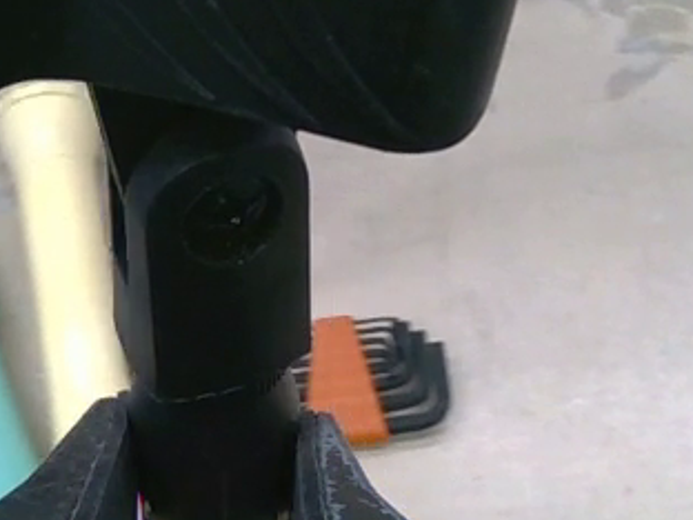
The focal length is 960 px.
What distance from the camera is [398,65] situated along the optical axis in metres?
0.084

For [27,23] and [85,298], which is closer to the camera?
[27,23]

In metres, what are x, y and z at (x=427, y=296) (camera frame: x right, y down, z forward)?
(0.033, 0.015, 0.402)

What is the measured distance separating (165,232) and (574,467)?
294 mm

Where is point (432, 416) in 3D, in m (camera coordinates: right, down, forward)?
(0.031, 0.059, 0.363)

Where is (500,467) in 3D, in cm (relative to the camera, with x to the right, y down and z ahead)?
(5.7, 7.8, 36.5)

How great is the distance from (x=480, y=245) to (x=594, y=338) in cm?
6.1

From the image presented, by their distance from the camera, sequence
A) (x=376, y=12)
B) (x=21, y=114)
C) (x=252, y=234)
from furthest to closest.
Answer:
(x=21, y=114) → (x=252, y=234) → (x=376, y=12)

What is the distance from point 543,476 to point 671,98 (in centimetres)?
19.1

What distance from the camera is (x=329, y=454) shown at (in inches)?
4.58

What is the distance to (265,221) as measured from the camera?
4.21 inches

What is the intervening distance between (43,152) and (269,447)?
31.1 cm

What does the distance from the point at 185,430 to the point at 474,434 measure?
0.266 meters

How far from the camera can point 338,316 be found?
37.6cm

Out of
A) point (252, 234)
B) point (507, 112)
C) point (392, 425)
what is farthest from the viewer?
point (507, 112)

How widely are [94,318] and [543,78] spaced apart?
23.6 cm

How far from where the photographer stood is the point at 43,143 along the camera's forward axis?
404 millimetres

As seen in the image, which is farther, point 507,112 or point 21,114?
point 507,112

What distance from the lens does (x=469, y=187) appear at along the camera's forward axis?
42.9cm

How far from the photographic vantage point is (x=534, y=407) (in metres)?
0.377

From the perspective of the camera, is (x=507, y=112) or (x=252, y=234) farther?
(x=507, y=112)

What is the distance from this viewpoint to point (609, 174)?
1.407ft

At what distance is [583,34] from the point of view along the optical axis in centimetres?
47.0
